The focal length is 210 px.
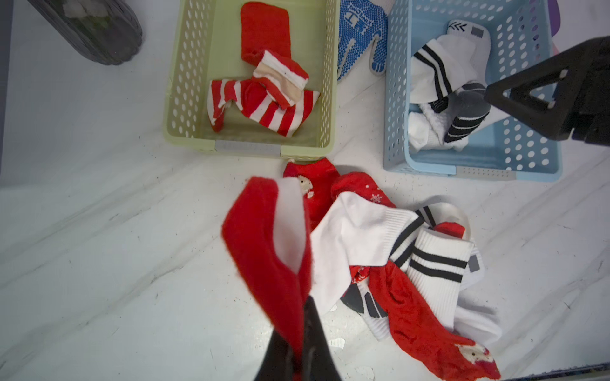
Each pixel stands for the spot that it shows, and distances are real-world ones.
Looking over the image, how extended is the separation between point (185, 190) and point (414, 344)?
0.399 meters

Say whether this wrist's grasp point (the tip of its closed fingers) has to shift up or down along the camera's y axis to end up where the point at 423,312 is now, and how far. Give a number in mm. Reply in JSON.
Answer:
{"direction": "down", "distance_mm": 104}

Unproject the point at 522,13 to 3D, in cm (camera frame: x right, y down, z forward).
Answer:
(35.1, -25.7, 33.7)

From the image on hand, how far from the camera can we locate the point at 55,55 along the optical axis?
345 millimetres

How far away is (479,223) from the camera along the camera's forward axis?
1.139 ft

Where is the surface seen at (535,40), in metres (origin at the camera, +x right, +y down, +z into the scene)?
(0.349, -0.203, 0.316)

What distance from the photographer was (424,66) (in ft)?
1.063

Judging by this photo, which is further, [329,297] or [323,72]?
[323,72]

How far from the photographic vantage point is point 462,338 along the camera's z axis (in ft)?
0.880

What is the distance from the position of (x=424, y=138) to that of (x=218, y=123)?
31.3 cm

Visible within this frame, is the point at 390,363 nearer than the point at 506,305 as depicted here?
Yes

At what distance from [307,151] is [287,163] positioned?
0.088m

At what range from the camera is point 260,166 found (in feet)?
1.112

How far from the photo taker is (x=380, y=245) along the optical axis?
10.91 inches

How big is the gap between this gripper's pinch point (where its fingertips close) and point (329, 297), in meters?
0.195

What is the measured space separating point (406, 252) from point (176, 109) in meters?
0.353

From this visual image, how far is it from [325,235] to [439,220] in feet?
0.595

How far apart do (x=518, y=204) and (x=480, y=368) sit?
9.65 inches

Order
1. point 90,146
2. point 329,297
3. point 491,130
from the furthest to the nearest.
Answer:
point 491,130 → point 90,146 → point 329,297

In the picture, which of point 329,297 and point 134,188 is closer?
point 329,297

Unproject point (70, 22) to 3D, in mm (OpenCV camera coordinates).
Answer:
(-292, -196, 271)

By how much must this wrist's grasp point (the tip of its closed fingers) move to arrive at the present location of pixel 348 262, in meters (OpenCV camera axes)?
(0.063, 0.041, 0.183)

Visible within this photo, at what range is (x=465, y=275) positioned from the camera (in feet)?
1.016

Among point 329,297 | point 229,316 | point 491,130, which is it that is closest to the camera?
point 329,297

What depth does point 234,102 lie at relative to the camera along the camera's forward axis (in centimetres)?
34.4

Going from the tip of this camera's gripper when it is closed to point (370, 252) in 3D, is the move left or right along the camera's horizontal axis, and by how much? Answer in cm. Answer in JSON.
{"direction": "right", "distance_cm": 9.1}

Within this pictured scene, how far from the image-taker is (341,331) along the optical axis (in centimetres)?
31.3
